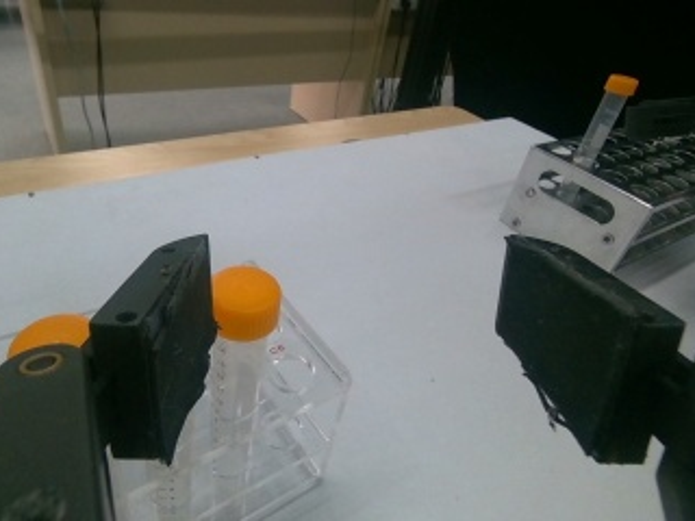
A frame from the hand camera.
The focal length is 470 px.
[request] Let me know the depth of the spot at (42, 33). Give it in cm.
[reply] 121 cm
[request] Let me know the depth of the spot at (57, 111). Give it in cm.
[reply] 136 cm
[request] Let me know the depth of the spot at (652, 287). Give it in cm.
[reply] 40 cm
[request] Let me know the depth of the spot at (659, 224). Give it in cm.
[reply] 37 cm
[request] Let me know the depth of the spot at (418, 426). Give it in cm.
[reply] 25 cm
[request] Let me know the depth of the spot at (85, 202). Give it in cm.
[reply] 35 cm
